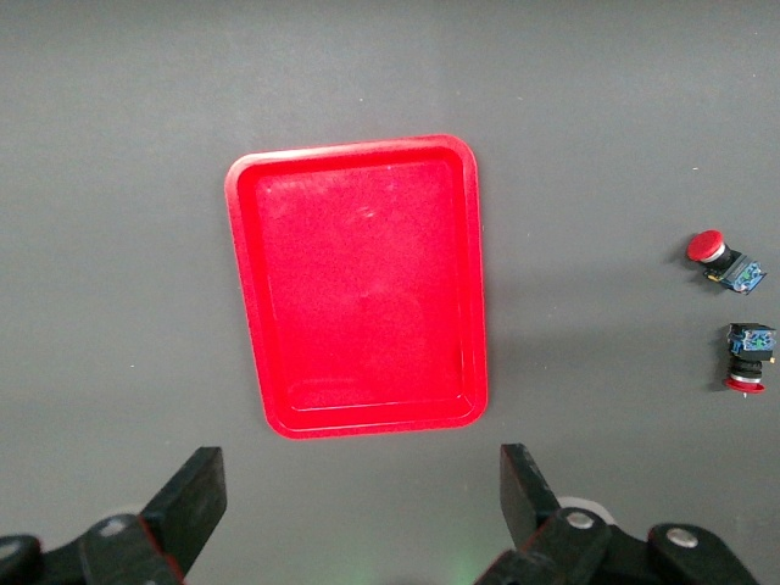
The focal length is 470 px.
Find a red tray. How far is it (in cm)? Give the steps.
Location: (356, 237)
Edges: (348, 144), (372, 433)
Size in the image = √((372 − 348)² + (433 − 144)²) = 290 px
Physical size ≈ 33.2 cm
Depth = focal length × physical size / size in the image = 470 × 33.2 / 290 = 53.8 cm
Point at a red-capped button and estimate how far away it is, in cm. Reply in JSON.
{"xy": [708, 243], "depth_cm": 50.9}
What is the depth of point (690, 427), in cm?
59.1
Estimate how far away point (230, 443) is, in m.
0.599
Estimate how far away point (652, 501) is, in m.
0.618
